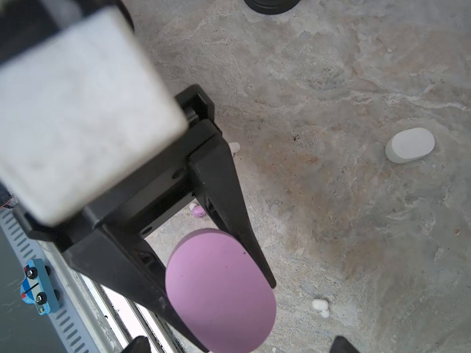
Annotating this image, I draw a line starting at the gripper and ending at the blue toy car at 38,287. Does it head right or left?
=> Left.
After mirroring the image left-to-right, would the blue toy car at 38,287 sit to the right or left of the white earbud at 321,306?
=> Right.
Suppose a robot drags the white earbud at 321,306 a little to the right. Relative to the image, is that away from the centre or toward the centre?
=> Away from the centre.
